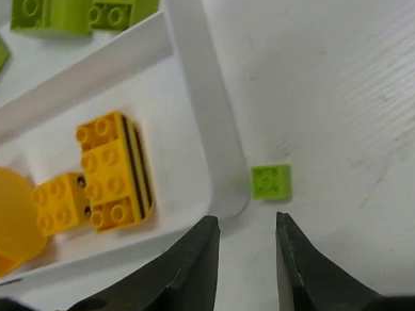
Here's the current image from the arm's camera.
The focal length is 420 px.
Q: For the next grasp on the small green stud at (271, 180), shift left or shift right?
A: It's right for the small green stud at (271, 180).
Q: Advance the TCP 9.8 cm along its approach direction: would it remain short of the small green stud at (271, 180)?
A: No.
